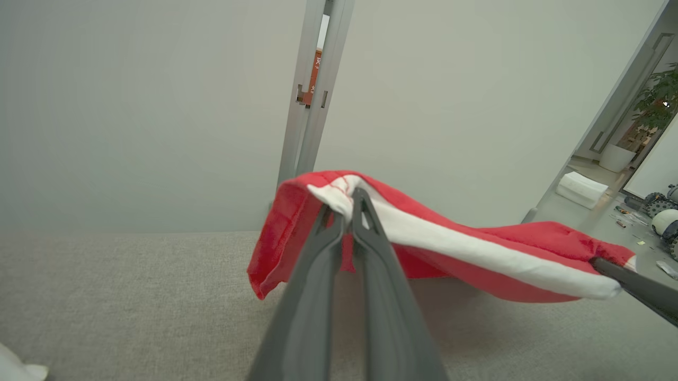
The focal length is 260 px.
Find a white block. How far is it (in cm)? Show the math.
Pixel: (578, 188)
Opposite edges: (575, 202), (586, 177)
Apparent size = sqrt((586 - 575)^2 + (202 - 177)^2) = 27 px
True size ≈ 23.4 cm
Distance = focal length * true size / apparent size = 260 * 23.4 / 27 = 225.3 cm
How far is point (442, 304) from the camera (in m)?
0.270
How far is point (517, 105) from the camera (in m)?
0.708
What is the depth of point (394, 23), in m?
0.492
